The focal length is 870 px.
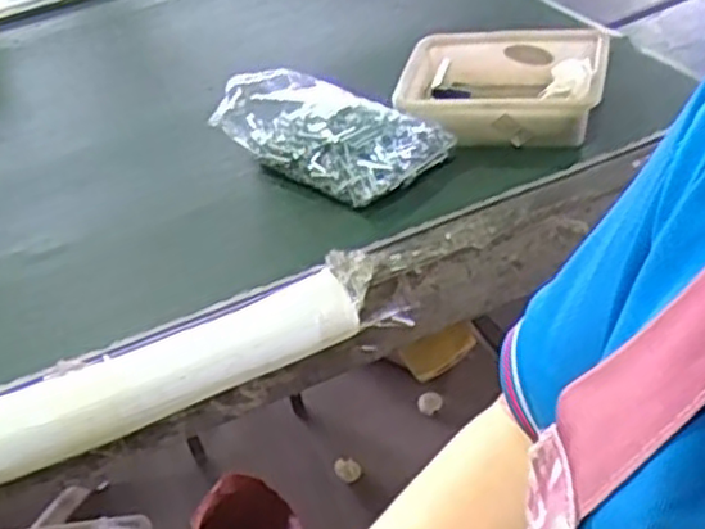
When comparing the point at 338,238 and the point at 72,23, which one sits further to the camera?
the point at 72,23

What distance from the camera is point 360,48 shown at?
4.469 feet

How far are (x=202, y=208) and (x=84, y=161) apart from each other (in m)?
0.240

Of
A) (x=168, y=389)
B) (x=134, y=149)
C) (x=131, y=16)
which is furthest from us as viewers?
(x=131, y=16)

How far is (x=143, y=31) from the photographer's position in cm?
155.9

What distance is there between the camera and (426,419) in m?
1.907

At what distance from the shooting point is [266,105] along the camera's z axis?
108.0 centimetres

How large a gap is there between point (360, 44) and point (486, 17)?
209 millimetres

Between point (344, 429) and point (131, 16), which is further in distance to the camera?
point (344, 429)

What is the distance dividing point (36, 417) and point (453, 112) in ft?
1.883

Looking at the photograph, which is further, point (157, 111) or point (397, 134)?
point (157, 111)

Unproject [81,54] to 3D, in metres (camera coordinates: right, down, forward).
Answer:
(-0.463, -0.358, 1.483)

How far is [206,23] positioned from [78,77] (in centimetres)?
26.1

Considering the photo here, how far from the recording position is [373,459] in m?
1.842

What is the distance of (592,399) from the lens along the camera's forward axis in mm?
241

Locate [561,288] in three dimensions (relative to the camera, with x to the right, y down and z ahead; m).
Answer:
(0.089, 0.010, 0.373)

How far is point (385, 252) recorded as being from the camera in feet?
2.929

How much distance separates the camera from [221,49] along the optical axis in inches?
56.26

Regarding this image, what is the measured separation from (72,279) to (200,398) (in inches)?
10.00

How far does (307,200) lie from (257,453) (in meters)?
0.874

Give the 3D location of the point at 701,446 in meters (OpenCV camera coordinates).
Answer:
(0.084, 0.044, 0.212)

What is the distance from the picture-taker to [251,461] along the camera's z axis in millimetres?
1760

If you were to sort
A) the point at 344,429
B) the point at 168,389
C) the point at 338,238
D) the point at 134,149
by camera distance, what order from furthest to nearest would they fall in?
the point at 344,429 → the point at 134,149 → the point at 338,238 → the point at 168,389
